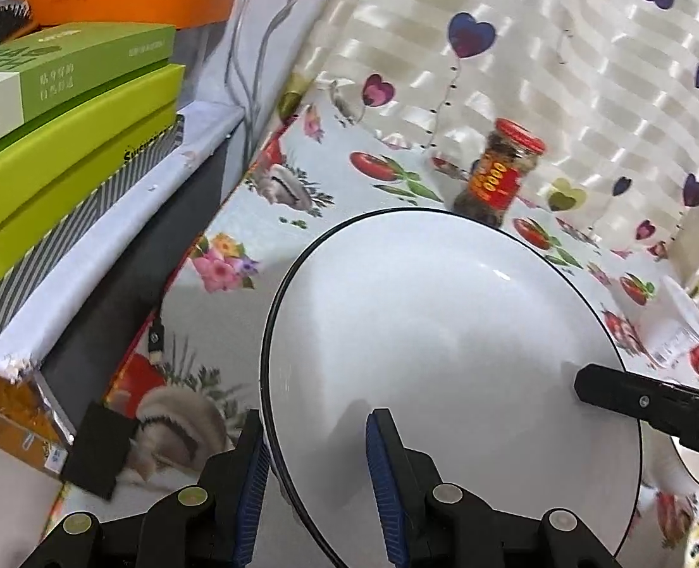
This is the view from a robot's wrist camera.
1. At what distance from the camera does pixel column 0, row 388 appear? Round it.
About 14 in from the camera.
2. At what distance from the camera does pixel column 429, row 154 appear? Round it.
About 23 in from the camera.
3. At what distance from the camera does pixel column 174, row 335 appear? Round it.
About 9 in from the camera.
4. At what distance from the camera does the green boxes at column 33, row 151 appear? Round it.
About 7 in from the camera.
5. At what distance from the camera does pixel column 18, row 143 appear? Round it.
About 6 in from the camera.
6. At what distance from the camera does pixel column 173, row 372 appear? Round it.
About 8 in from the camera.
